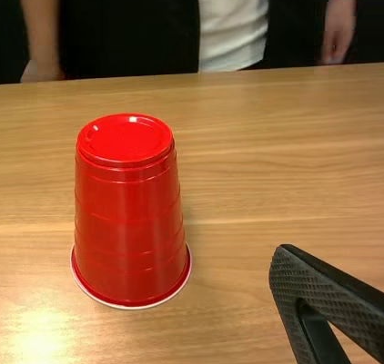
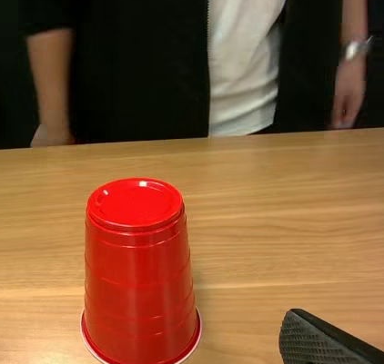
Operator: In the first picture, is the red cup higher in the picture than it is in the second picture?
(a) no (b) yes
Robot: (b)
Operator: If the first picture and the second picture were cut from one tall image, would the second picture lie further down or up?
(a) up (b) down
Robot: (a)
